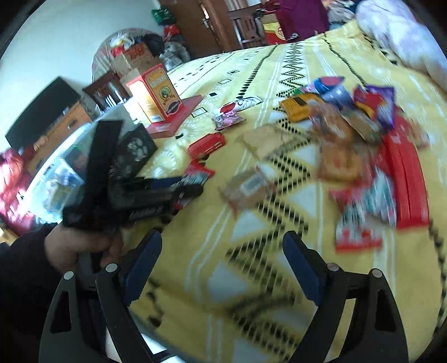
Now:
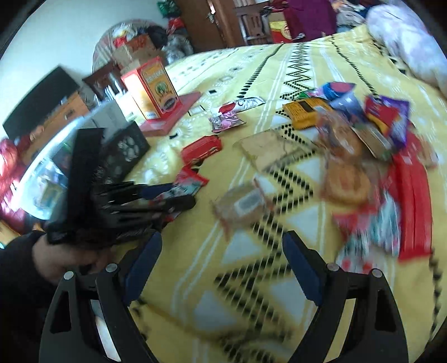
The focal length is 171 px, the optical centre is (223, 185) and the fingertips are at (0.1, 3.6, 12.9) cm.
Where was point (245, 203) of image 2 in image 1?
[250, 185]
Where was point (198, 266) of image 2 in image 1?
[210, 243]
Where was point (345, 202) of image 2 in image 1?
[339, 179]
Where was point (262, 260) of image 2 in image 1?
[268, 234]
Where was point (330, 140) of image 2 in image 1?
[322, 127]
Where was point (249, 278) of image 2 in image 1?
[257, 250]
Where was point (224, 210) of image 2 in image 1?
[231, 193]
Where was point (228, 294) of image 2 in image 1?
[239, 265]
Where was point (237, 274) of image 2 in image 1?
[246, 247]
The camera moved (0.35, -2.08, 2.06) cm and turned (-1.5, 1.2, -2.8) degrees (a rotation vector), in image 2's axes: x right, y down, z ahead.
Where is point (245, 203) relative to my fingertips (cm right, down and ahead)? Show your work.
In image 1: (250, 185)
Lens distortion: small
Without the rotation = (250, 185) rotated by (1.5, -1.2, 2.8) degrees = (246, 182)
Shift in y = 182 - 203 = -21 px
Pixels from centre = 182 - 185 = -3 px
Depth = (focal length * move down - pixels from centre * move ahead) / shift = (171 * (-2.08) - (-3) * 2.06) / (-21) = (-355.68 - (-6.18)) / (-21) = -349.5 / (-21) = 16.6 cm
Right of the camera = (x - centre x) * depth / focal length = (245 - 223) * 16.6 / 171 = 2.1 cm
Down from the camera = (y - centre y) * depth / focal length = (203 - 185) * 16.6 / 171 = 1.7 cm
From the fingertips = (right, down, depth) - fingertips = (2.1, 1.7, 16.6) - (0.1, 3.6, 12.9) = (2.0, -1.9, 3.7) cm
Is that point where the fingertips would close? no
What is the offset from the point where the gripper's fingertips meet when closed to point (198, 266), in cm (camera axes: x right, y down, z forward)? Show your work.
In image 1: (210, 243)
Lens distortion: too large to triangulate
Estimated depth: about 14.0 cm
Right of the camera: about -2.2 cm
Down from the camera: about 7.2 cm
From the fingertips = (right, down, depth) - fingertips = (-2.2, 7.2, 14.0) - (0.1, 3.6, 12.9) = (-2.3, 3.6, 1.1) cm
Is that point where the fingertips would close? no
